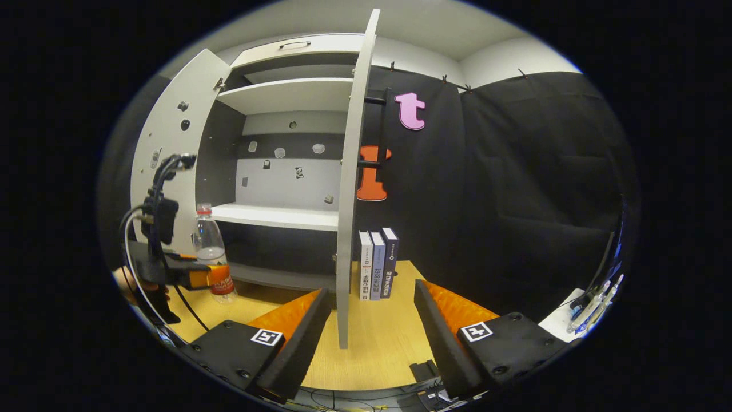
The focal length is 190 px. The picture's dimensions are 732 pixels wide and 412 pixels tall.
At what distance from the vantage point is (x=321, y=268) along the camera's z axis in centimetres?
57.6

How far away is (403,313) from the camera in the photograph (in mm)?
541

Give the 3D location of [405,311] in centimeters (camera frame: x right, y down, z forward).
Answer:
(14.1, 41.4, 55.9)

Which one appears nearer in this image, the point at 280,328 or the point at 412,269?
the point at 280,328

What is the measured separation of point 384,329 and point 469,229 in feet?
2.596

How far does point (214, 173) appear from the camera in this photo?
0.469 meters

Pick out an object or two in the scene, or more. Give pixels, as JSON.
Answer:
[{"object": "wooden table", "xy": [366, 355]}, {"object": "bottle", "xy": [211, 252]}]

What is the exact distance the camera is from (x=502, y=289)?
70.2 cm

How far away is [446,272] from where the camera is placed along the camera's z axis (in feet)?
3.443

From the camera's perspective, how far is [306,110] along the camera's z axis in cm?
65.1

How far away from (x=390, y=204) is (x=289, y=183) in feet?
1.632

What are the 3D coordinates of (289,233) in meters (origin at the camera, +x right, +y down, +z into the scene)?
(-0.346, 0.115, 0.755)

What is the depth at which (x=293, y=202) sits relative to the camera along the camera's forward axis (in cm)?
73.7

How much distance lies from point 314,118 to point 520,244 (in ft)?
3.928

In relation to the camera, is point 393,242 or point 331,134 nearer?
point 393,242

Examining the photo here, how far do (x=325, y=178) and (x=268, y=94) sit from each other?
0.463 meters

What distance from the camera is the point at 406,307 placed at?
0.578 m

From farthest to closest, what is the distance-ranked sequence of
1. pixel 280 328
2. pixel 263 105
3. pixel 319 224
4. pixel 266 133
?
1. pixel 266 133
2. pixel 263 105
3. pixel 319 224
4. pixel 280 328
